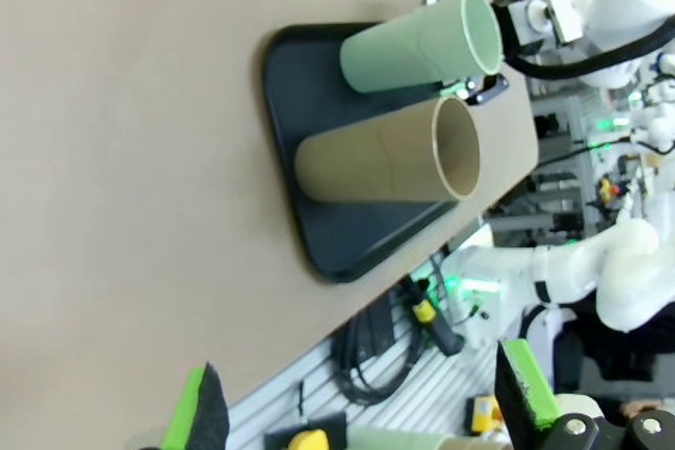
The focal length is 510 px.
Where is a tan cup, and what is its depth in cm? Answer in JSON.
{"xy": [415, 153], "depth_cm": 38.4}
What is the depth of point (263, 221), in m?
0.453
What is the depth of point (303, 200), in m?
0.490
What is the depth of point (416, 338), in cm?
86.9
